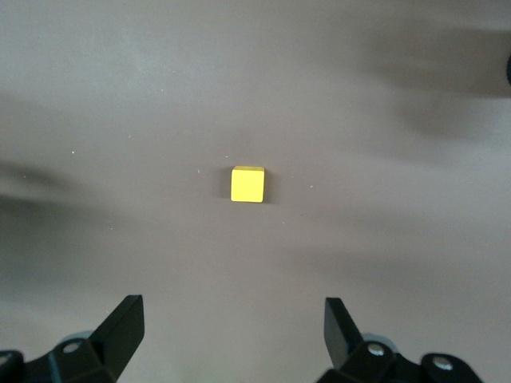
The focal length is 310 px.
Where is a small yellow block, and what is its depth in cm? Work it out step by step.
Location: (247, 183)
Edge pixels: (246, 201), (248, 166)
Apparent span = sqrt((248 - 246)^2 + (201 - 166)^2) = 35 px
Real span: about 5.4 cm
Distance = focal length * real span / apparent span = 310 * 5.4 / 35 = 47.8 cm
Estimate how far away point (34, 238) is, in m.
0.567
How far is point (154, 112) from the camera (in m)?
0.510
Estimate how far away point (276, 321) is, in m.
0.581
